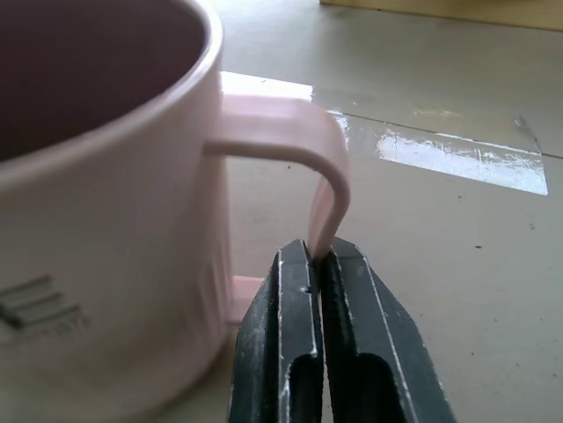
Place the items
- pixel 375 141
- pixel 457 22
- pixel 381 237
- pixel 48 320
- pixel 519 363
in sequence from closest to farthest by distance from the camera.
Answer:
pixel 48 320 → pixel 519 363 → pixel 381 237 → pixel 375 141 → pixel 457 22

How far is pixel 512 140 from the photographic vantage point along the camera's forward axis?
0.18 metres

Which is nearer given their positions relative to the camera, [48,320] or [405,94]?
[48,320]

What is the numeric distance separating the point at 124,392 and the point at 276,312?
52 millimetres

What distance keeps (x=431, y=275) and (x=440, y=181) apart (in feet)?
0.18

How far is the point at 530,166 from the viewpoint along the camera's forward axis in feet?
0.55

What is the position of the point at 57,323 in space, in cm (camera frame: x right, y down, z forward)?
(-4.0, 2.0, 6.2)

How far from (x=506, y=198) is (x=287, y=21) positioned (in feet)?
0.76

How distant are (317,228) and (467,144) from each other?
0.14 m

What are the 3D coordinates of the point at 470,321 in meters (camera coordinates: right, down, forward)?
(0.067, 0.038, 0.118)

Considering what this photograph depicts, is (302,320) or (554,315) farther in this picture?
(554,315)

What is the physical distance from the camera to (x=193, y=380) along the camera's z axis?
0.10 m

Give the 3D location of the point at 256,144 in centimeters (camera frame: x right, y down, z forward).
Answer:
(-0.4, -1.3, 6.5)

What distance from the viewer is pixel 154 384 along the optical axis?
0.300ft

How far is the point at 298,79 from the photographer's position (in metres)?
0.23

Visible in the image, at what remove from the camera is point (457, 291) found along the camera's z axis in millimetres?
126

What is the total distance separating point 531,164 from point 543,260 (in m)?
0.06

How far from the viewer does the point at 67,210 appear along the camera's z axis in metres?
0.05

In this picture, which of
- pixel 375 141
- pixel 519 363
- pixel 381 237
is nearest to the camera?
pixel 519 363

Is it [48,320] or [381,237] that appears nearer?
[48,320]

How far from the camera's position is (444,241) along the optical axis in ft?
0.47

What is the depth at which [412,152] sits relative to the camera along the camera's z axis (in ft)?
0.60

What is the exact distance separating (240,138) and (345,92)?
0.18 m
